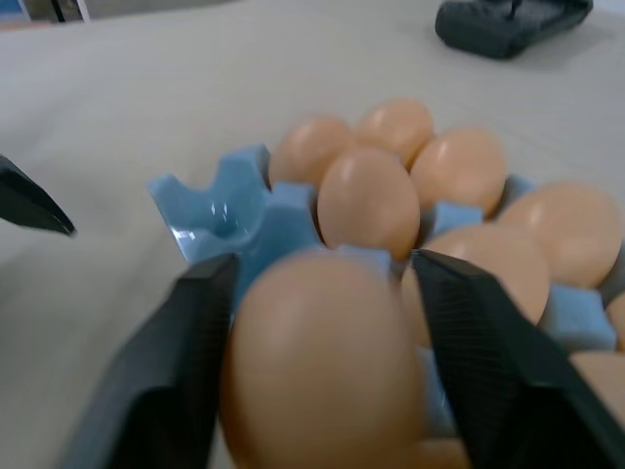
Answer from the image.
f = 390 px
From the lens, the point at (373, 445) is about 7cm away.
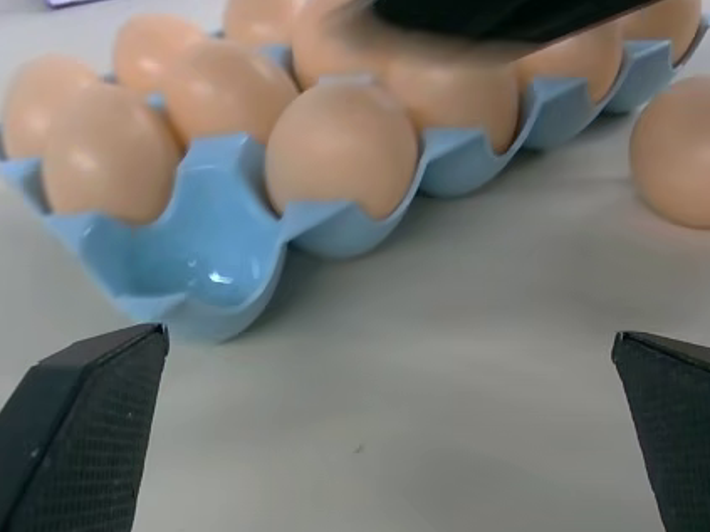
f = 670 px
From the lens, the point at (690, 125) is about 19cm away.
